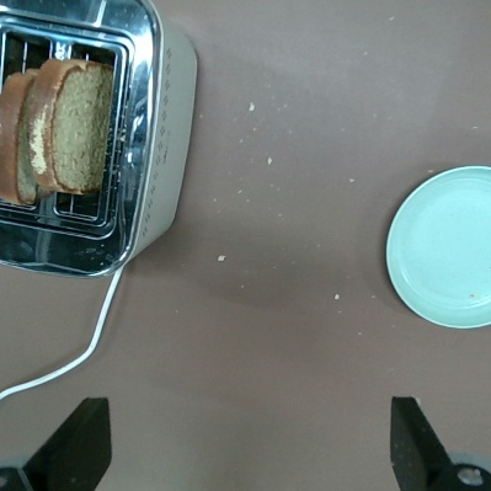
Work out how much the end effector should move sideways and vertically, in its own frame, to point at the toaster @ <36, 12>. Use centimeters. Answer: left by 17.9cm, up by 20.8cm
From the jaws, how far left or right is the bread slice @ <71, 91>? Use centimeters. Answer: left by 14.7cm
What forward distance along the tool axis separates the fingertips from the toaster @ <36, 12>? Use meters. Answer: 0.217m
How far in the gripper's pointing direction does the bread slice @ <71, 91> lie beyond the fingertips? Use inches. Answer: 8.0in
